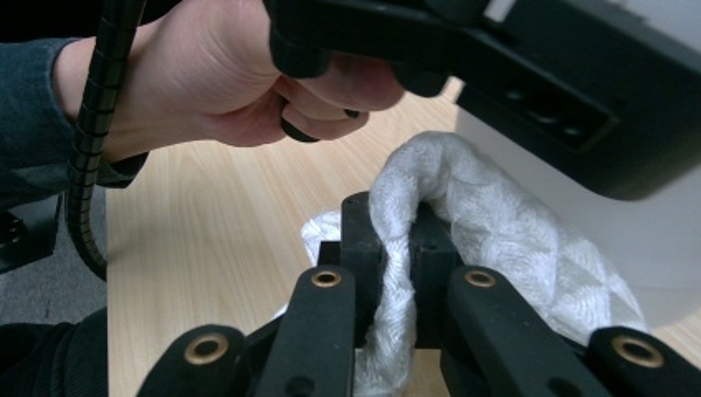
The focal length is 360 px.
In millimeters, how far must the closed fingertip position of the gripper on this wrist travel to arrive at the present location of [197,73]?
78

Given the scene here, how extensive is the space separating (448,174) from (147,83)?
11.4 centimetres

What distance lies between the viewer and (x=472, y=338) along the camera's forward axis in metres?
0.06

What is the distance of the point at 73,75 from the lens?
14.4 cm

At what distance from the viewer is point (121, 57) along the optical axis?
0.13m

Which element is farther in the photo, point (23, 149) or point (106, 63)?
point (23, 149)

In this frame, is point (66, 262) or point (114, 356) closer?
point (114, 356)

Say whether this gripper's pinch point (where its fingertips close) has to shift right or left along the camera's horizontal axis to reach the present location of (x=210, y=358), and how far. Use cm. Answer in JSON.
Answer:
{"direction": "left", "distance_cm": 3.0}

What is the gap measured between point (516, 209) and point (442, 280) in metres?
0.03

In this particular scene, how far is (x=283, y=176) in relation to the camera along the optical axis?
0.939 feet

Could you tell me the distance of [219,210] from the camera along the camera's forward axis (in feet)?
0.88

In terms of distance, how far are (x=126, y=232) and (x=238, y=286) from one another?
0.353 feet

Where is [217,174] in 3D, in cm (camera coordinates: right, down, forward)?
(-10.8, -2.1, 29.5)

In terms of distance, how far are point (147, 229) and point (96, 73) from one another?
0.16m

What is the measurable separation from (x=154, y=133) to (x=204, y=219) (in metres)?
0.12

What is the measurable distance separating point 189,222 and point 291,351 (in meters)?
0.24

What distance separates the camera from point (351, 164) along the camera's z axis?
0.29 metres

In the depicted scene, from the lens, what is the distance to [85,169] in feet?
0.51

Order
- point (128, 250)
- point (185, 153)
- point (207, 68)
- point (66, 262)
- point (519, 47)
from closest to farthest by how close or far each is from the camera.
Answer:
point (519, 47)
point (207, 68)
point (128, 250)
point (185, 153)
point (66, 262)

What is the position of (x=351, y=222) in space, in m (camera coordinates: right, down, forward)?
(0.001, 0.006, 0.089)

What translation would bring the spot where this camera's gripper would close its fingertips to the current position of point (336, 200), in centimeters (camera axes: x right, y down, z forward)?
(-1.8, -0.7, 15.0)

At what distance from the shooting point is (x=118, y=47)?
122 millimetres

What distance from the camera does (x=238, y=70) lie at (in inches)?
4.45

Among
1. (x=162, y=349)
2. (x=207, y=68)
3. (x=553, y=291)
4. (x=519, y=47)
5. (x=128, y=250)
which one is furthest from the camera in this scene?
(x=128, y=250)

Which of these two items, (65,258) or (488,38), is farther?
(65,258)

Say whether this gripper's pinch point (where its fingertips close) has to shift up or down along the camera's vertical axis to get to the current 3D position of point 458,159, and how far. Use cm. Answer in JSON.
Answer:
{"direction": "up", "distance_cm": 1.9}

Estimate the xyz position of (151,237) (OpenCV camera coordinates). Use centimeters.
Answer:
(-14.2, 2.7, 25.7)
